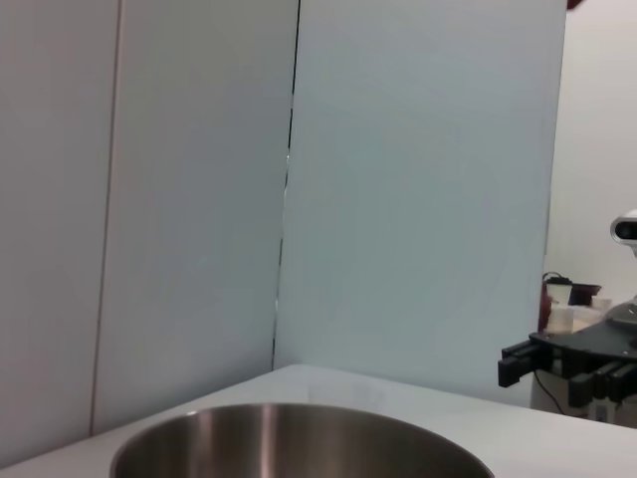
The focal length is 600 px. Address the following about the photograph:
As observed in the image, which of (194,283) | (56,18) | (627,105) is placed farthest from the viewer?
(627,105)

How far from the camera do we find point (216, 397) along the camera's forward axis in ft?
2.489

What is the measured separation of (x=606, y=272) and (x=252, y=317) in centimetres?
206.8

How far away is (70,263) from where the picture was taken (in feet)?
1.893

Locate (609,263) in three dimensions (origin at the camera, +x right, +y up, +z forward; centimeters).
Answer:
(122.3, -9.0, 251.5)

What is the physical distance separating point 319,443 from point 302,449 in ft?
0.044

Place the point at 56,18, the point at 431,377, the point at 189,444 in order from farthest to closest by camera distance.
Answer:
the point at 431,377, the point at 56,18, the point at 189,444

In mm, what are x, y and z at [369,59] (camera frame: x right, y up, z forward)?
(87, 273, 911)

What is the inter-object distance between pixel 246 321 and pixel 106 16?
45.9 centimetres

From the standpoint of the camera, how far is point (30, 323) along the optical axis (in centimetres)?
54.2

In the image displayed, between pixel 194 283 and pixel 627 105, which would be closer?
pixel 194 283

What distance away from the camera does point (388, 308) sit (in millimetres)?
898

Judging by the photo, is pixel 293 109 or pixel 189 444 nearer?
pixel 189 444

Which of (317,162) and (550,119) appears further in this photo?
(317,162)

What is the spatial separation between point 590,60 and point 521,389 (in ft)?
7.078

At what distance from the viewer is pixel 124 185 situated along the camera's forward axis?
2.076ft

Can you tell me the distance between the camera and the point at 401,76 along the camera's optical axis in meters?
0.890

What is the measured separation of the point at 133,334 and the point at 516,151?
0.543 m

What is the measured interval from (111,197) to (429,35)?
51.5cm

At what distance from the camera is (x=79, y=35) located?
0.561 m

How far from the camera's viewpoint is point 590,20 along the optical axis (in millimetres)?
2557

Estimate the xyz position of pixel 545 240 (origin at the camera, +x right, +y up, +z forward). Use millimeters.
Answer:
(312, 1, 814)

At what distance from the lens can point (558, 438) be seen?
693 millimetres
